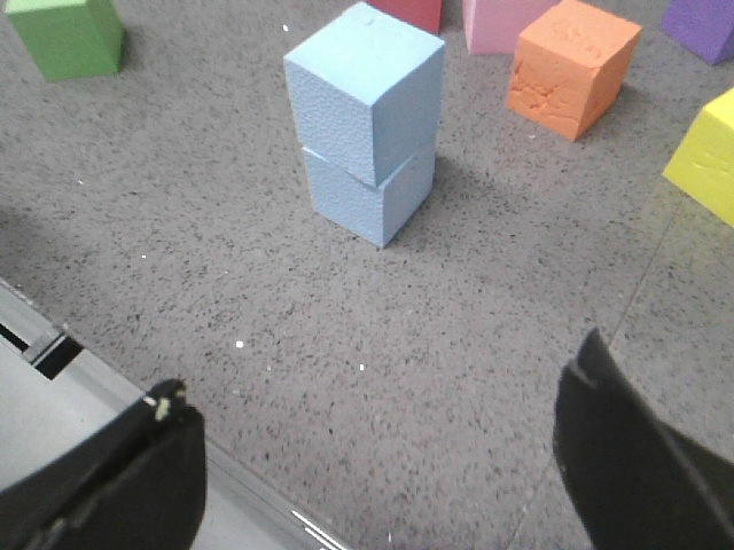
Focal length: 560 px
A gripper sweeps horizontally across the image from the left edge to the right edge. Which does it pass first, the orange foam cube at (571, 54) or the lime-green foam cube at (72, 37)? the lime-green foam cube
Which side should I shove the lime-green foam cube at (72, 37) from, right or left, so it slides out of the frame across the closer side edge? right
